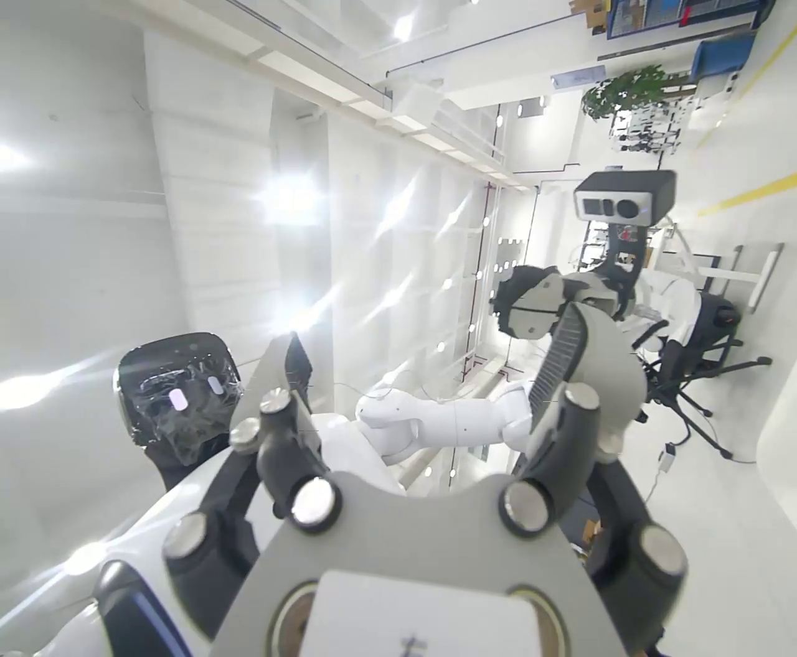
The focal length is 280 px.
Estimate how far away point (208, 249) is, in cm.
358.9
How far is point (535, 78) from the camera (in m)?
4.111
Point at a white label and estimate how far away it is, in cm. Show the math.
Location: (361, 615)
Edge pixels: (311, 613), (535, 613)
Apparent span = 535 - 311 = 224 px
True span ≈ 3.5 cm
Depth = focal length * true span / apparent span = 280 * 3.5 / 224 = 4.4 cm
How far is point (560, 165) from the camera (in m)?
6.214
